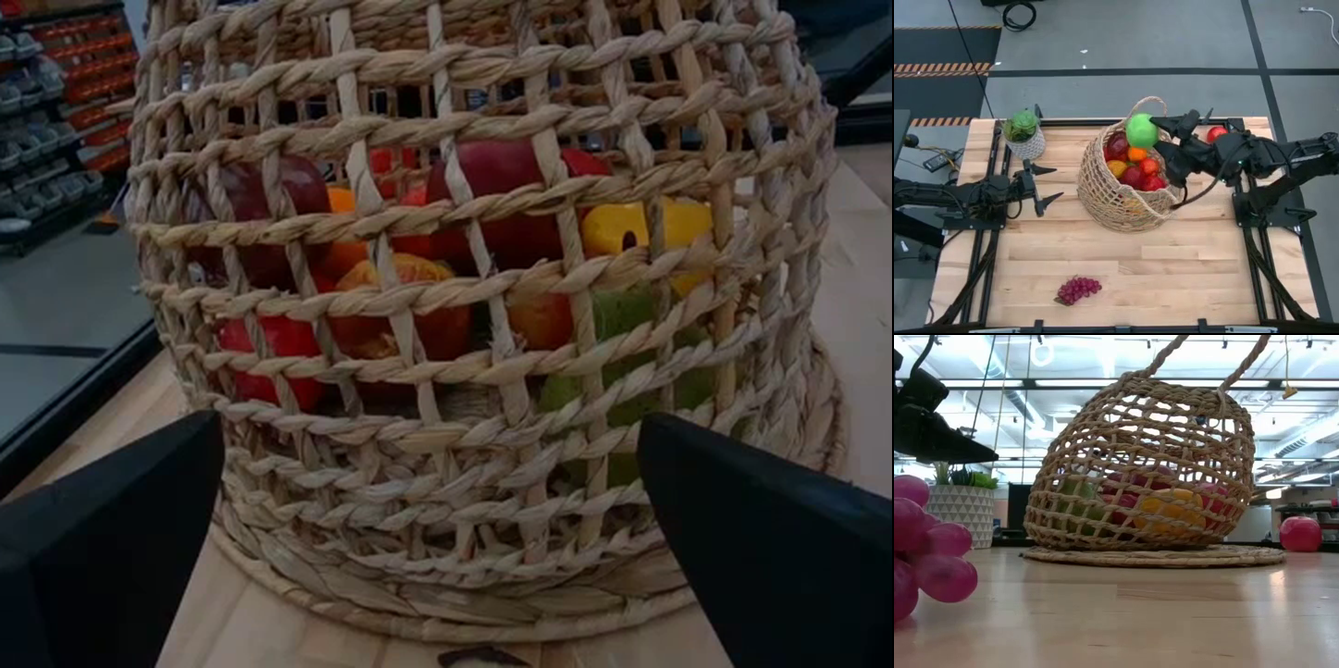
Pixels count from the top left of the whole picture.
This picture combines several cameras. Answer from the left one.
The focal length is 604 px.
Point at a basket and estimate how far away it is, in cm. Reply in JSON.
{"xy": [478, 501], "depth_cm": 20.1}
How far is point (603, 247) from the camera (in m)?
0.18
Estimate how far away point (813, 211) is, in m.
0.21
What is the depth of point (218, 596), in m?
0.27
